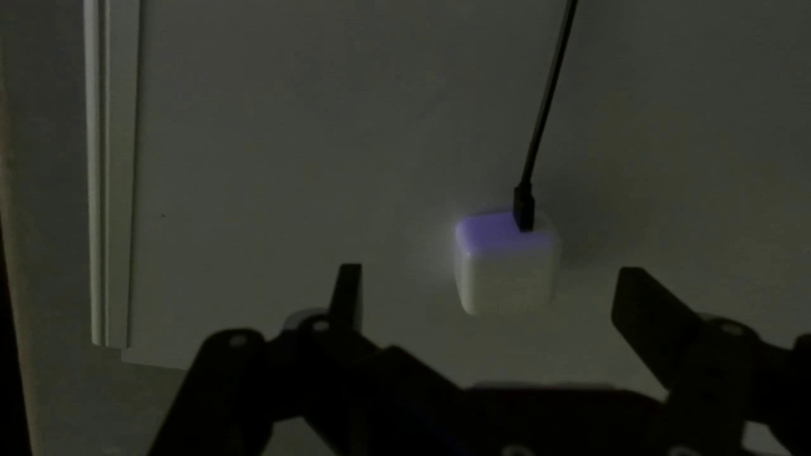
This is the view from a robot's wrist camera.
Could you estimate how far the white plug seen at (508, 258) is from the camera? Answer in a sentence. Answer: It's about 8.3 inches away.
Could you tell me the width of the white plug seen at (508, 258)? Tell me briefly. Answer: Looks like 1.9 inches.
